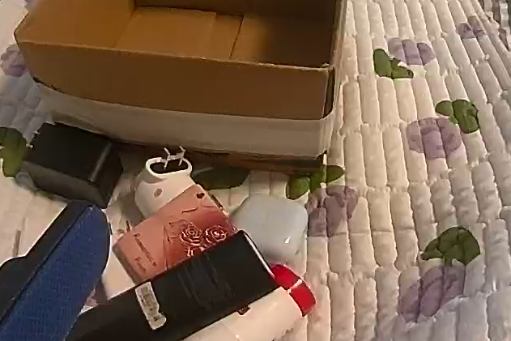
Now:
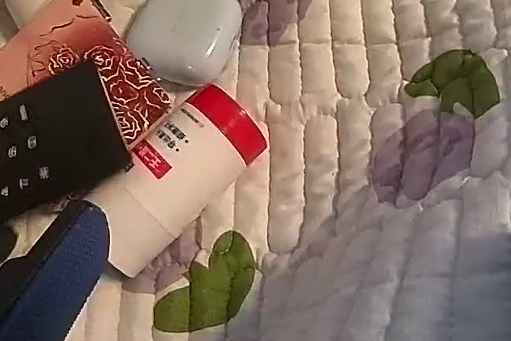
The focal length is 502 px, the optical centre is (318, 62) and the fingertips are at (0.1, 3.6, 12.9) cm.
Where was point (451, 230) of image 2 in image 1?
[453, 326]
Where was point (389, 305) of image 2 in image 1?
out of view
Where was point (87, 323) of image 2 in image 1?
out of view
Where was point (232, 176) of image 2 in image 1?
[298, 319]
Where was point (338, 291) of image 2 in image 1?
out of view
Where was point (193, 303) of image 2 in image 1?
out of view
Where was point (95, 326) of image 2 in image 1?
out of view
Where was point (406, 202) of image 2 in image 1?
[424, 319]
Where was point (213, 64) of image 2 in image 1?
[290, 249]
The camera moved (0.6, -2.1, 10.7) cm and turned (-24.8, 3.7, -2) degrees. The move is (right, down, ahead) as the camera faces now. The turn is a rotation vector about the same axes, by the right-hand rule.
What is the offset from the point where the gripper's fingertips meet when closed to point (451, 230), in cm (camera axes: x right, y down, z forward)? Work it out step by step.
In image 1: (453, 326)
Lens distortion: too large to triangulate
Depth ≈ 13.0 cm
Right of the camera ≈ 3.7 cm
Down from the camera ≈ 4.7 cm
From the fingertips = (right, down, depth) - fingertips = (3.7, 4.7, 13.0) - (0.1, 3.6, 12.9) = (3.6, 1.1, 0.1) cm
Is that point where the fingertips would close? maybe
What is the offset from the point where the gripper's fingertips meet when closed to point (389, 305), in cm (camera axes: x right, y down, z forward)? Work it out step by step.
In image 1: out of view, so can't triangulate
Depth ≈ 11.9 cm
Right of the camera ≈ 1.8 cm
Down from the camera ≈ 6.4 cm
From the fingertips = (right, down, depth) - fingertips = (1.8, 6.4, 11.9) - (0.1, 3.6, 12.9) = (1.7, 2.8, -1.0) cm
Is that point where the fingertips would close? no
